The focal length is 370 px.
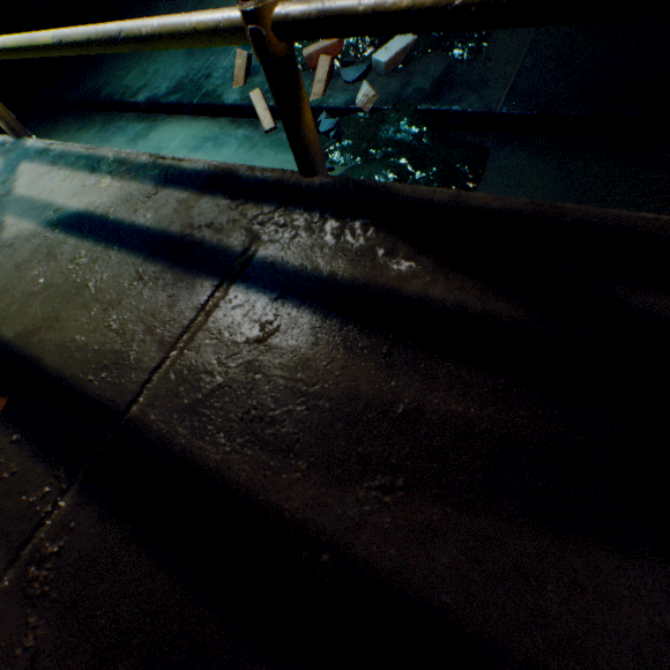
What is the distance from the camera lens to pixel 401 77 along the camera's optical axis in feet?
8.38

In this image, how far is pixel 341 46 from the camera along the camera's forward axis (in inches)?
109

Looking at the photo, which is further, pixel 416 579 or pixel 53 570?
pixel 53 570

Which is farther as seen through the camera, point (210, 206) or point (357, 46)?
point (357, 46)

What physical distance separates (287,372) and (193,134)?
3362mm

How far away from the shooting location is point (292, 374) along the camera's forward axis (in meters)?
0.53

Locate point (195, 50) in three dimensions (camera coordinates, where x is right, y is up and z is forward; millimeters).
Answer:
(-1370, 2788, 3626)

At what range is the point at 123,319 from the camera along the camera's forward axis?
0.68 meters

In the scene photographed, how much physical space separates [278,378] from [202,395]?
0.12m

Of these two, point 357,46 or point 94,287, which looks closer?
point 94,287

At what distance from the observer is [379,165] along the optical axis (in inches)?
84.1

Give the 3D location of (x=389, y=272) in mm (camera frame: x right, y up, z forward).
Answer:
(87, 99, 592)

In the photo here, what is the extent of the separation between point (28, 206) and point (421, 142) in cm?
206

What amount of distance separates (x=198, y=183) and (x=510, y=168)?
6.05 feet

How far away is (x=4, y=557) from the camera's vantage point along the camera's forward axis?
0.49 m

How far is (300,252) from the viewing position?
662 millimetres

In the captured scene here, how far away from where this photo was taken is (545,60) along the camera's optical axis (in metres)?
2.24

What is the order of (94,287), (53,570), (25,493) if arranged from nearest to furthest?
(53,570) < (25,493) < (94,287)

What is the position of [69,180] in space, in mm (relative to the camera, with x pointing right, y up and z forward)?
(-747, 432, 1029)

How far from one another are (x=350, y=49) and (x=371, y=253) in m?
2.88

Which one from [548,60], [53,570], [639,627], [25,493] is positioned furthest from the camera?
[548,60]

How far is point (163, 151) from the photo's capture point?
312 centimetres

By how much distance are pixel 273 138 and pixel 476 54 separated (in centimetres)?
147
